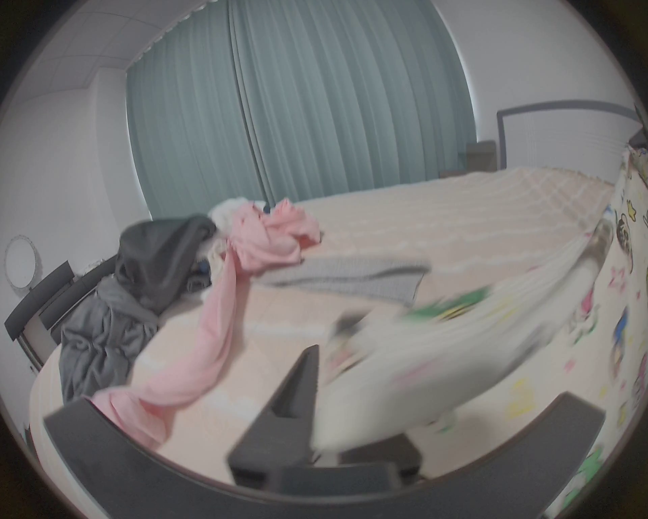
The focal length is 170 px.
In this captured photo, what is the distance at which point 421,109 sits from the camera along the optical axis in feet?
2.98

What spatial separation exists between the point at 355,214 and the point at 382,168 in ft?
2.95

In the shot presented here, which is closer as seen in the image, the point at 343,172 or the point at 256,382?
the point at 256,382

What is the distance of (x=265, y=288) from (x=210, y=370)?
13.2 centimetres

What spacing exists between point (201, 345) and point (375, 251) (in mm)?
242

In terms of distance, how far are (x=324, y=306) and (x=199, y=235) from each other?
0.20 metres

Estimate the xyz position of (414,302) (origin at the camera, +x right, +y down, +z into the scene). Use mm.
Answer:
(79, 38, 138)

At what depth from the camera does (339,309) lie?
6.44 inches

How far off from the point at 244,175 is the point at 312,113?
696 mm

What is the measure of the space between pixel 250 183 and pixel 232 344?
4.600ft

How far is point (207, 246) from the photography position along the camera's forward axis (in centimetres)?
23.3

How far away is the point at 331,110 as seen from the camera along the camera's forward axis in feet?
3.20

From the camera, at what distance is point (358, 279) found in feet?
0.63

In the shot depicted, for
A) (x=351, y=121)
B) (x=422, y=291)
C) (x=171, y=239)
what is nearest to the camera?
(x=422, y=291)

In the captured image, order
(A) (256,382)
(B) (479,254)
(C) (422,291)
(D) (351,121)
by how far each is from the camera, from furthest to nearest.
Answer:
(D) (351,121), (B) (479,254), (C) (422,291), (A) (256,382)

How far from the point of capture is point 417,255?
0.22m

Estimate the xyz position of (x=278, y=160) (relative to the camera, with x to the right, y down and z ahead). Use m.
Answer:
(-0.327, -0.738, 1.176)

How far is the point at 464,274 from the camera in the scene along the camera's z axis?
15.7cm

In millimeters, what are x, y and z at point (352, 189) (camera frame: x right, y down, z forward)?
(221, -514, 1224)

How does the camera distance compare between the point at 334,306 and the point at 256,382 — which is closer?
the point at 256,382

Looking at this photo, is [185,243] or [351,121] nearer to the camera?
[185,243]

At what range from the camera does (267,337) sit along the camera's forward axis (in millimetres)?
149

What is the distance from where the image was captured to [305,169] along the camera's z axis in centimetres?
119.1
